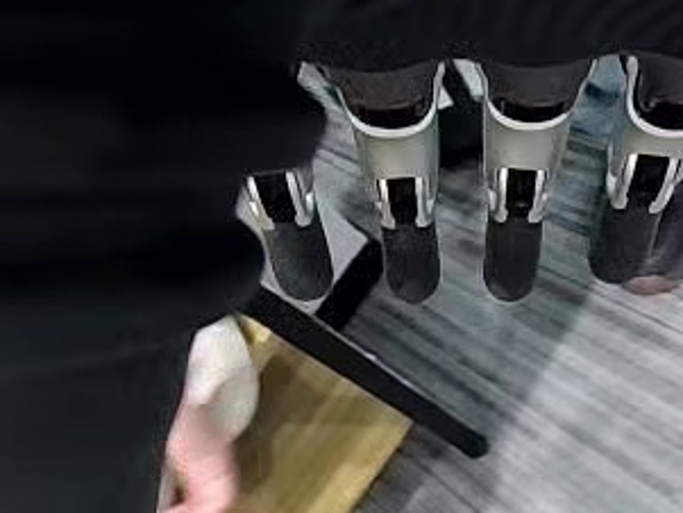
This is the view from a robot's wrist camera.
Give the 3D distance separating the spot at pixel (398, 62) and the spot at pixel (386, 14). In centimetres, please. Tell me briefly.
About 1.3 centimeters apart.
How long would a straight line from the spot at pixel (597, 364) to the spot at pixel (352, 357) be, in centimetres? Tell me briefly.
Roughly 29.3 centimeters in a straight line.
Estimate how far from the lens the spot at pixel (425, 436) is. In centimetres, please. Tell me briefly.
Around 78.9 centimeters.
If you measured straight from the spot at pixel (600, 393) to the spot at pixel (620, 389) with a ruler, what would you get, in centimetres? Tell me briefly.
Best guess: 2.1 centimeters.
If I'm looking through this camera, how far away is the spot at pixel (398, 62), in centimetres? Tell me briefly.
9.1 centimeters or so.
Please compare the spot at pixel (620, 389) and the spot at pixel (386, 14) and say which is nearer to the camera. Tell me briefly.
The spot at pixel (386, 14), by the look of it.
